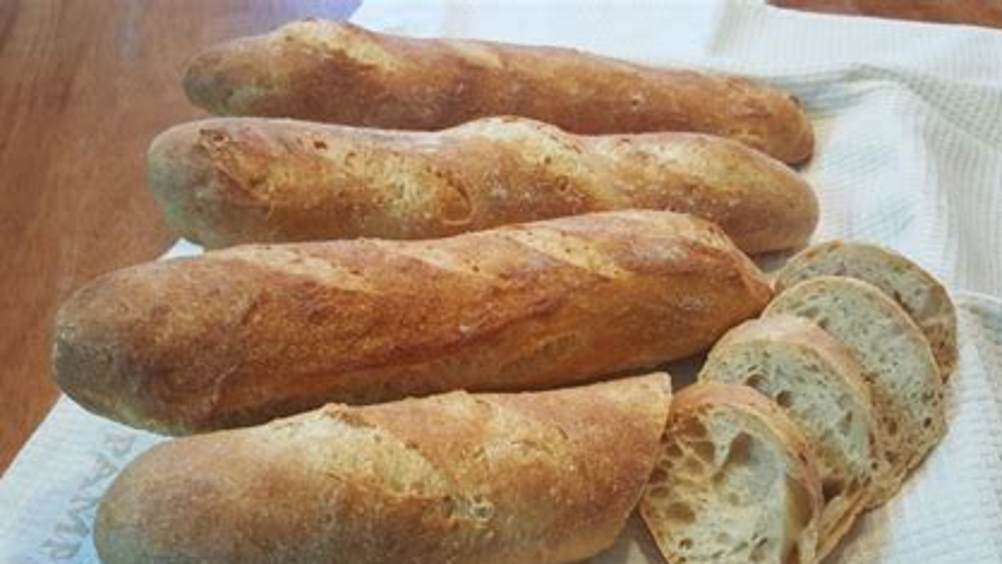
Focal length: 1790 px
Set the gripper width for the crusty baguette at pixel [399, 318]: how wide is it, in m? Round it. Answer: 0.07 m.
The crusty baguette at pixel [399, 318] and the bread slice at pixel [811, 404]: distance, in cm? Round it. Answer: 19 cm.
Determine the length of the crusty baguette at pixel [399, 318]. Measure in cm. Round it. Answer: 33 cm.
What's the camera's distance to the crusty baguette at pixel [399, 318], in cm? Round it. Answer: 83 cm.
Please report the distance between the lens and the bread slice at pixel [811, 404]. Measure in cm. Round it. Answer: 82 cm.
